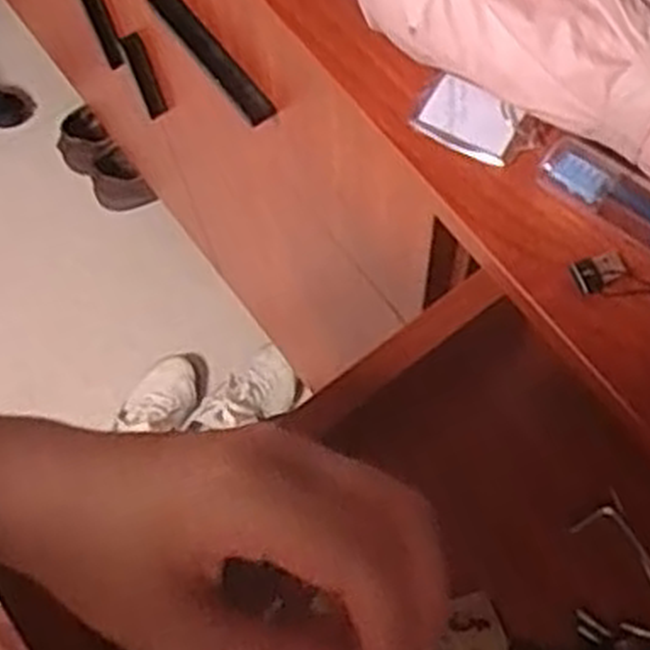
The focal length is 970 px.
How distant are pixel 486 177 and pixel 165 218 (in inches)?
42.83

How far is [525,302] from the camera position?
1.351ft

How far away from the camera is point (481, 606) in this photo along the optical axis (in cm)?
51.6

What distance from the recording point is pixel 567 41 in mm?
375

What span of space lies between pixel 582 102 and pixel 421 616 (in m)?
0.218

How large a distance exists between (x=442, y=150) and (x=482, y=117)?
26mm

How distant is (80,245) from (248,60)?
1006 mm

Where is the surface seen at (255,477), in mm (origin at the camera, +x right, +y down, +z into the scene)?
(-18, 40, 266)

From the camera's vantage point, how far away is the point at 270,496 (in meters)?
0.263

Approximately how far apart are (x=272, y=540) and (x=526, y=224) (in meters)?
0.217

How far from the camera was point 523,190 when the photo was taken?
1.402ft

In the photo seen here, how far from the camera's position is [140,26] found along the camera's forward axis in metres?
0.749

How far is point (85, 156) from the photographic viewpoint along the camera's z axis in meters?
1.435

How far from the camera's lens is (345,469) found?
275 millimetres

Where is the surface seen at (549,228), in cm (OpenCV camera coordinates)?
(10.0, -4.3, 42.1)

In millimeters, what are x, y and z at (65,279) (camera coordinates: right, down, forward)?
(-393, -74, 1537)

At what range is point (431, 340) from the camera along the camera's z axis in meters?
0.472
